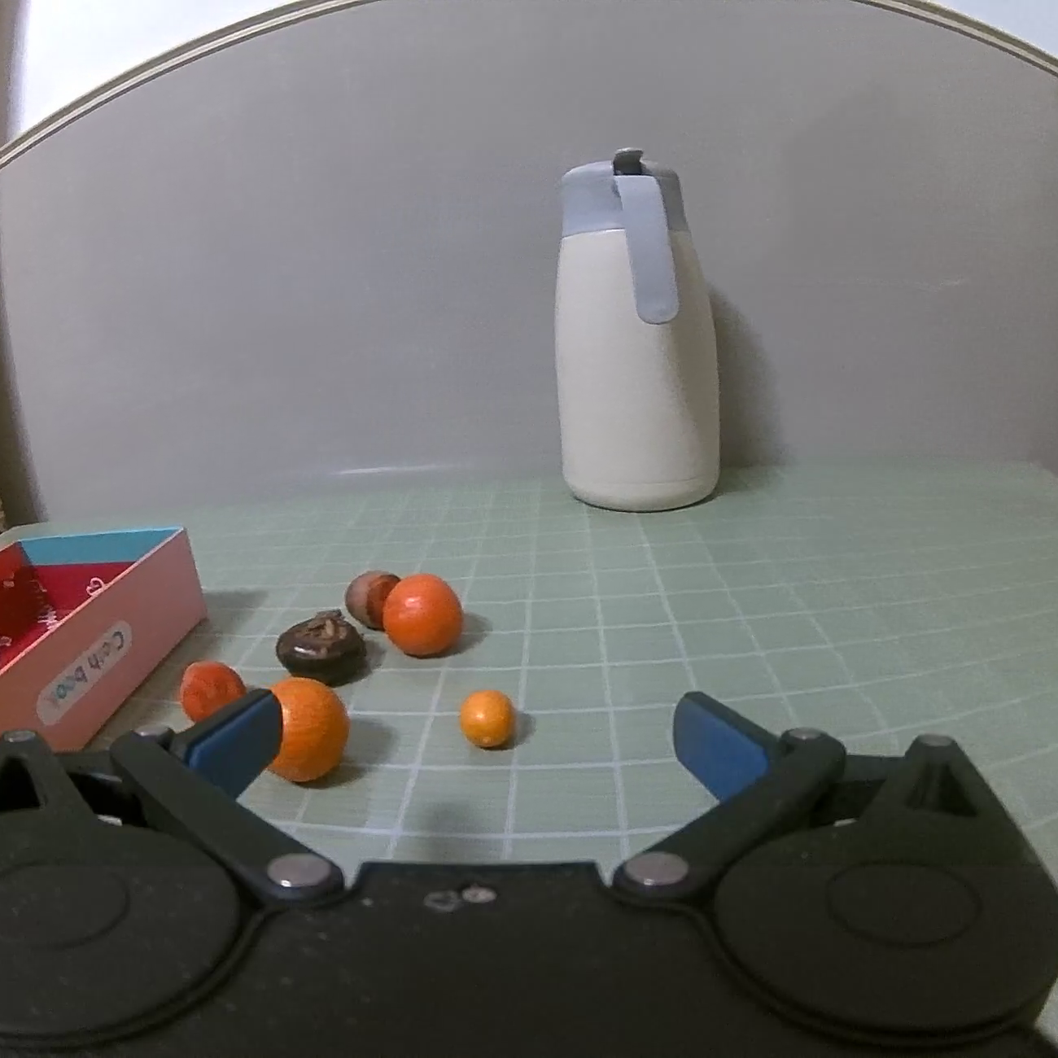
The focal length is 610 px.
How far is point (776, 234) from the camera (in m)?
0.457
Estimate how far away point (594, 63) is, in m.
0.422
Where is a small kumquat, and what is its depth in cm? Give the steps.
Location: (486, 719)
Edges: (488, 690), (488, 749)
Apparent size = 749 - 690 = 59 px
Actual size: about 2.2 cm
Depth = focal length * actual size / apparent size = 610 * 2.2 / 59 = 22.7 cm
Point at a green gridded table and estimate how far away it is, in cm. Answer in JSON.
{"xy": [822, 619], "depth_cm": 27.1}
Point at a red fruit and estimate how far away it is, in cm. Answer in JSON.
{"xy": [210, 688], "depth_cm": 23.6}
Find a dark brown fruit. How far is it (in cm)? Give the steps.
Location: (321, 648)
Edges: (287, 670), (359, 633)
Apparent size = sqrt((359 - 287)^2 + (670 - 633)^2) = 81 px
Actual size: about 3.8 cm
Depth = focal length * actual size / apparent size = 610 * 3.8 / 81 = 28.6 cm
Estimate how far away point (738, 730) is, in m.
0.100
